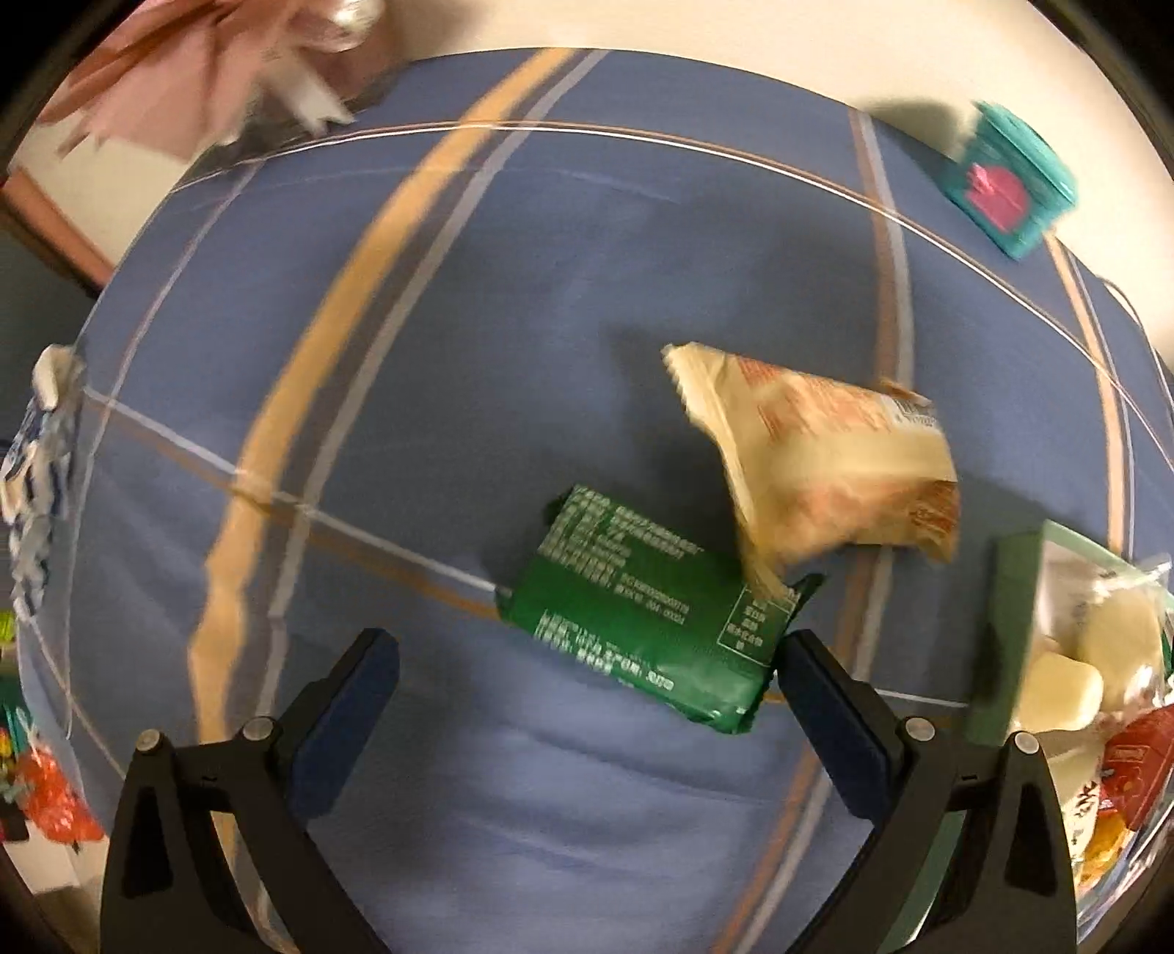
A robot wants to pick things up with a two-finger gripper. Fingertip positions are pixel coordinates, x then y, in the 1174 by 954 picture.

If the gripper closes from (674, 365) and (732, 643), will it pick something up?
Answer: No

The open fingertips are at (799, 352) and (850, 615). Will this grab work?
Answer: Yes

